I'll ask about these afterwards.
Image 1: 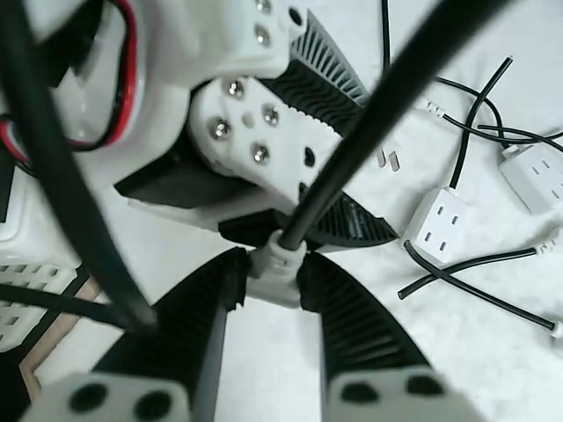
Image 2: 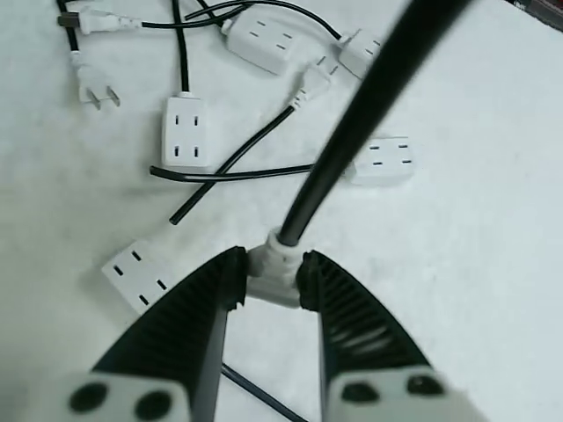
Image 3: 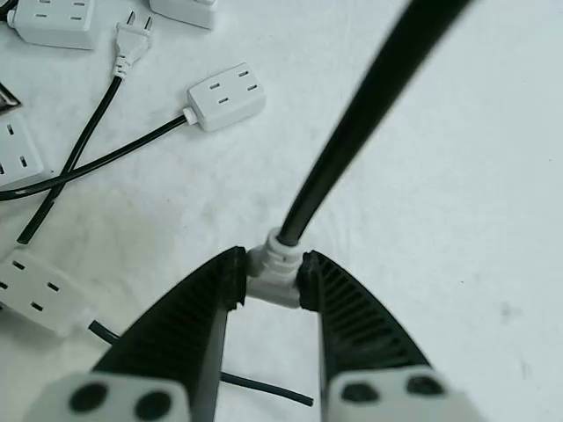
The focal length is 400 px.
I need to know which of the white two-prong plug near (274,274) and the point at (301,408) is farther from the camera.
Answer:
point at (301,408)
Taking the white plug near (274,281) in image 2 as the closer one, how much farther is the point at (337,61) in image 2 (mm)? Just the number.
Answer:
190
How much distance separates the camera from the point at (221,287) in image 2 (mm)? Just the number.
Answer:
112
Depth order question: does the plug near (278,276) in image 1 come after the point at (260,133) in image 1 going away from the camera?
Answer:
Yes.
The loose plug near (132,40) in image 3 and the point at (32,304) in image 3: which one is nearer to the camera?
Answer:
point at (32,304) in image 3
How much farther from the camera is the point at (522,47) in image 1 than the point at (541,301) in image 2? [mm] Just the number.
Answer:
81
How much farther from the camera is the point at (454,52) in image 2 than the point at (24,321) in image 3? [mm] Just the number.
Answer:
126
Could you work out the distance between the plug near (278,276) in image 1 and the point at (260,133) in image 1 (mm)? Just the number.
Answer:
47
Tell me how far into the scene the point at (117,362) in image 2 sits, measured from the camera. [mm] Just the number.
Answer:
83
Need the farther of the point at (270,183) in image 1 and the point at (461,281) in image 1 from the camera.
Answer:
point at (461,281) in image 1
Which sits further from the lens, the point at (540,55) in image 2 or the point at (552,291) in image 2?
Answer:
point at (540,55) in image 2
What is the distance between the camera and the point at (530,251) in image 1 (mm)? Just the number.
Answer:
287
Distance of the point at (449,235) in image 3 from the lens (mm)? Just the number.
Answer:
275
